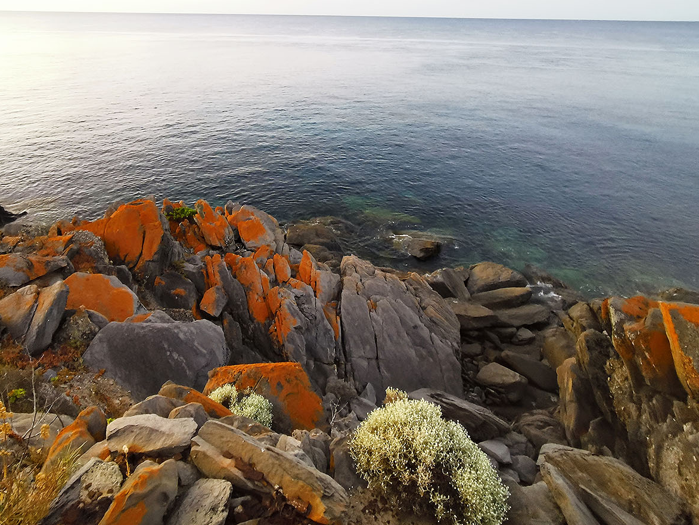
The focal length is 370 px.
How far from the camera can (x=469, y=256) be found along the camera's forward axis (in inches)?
1446

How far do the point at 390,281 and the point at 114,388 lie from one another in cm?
1794

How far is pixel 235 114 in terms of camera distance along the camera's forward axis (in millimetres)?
72071

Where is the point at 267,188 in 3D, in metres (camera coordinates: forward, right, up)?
(45.15, -10.45, 9.25)

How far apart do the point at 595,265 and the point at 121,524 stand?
4051cm

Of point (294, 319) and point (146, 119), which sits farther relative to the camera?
point (146, 119)

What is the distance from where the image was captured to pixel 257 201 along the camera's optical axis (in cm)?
4218

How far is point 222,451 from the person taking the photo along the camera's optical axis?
7453mm

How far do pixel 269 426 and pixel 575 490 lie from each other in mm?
8409

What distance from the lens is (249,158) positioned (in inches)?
2074

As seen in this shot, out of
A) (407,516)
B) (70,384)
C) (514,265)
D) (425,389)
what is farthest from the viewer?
(514,265)

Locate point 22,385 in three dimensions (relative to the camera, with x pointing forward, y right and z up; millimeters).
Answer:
(10252, -10147, -3811)

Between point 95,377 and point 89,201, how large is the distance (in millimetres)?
34804

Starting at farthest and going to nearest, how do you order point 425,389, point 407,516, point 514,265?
point 514,265 > point 425,389 > point 407,516

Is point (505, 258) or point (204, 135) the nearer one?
point (505, 258)

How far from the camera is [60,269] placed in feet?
52.1

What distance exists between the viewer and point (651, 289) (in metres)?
33.6

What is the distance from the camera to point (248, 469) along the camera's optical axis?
7169 mm

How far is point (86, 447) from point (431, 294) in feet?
77.6

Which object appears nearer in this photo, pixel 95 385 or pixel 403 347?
pixel 95 385

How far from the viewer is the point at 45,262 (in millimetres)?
15383

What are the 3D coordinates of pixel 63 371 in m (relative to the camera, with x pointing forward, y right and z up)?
(11.61, -9.91, -3.78)

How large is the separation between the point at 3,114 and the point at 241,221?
2706 inches
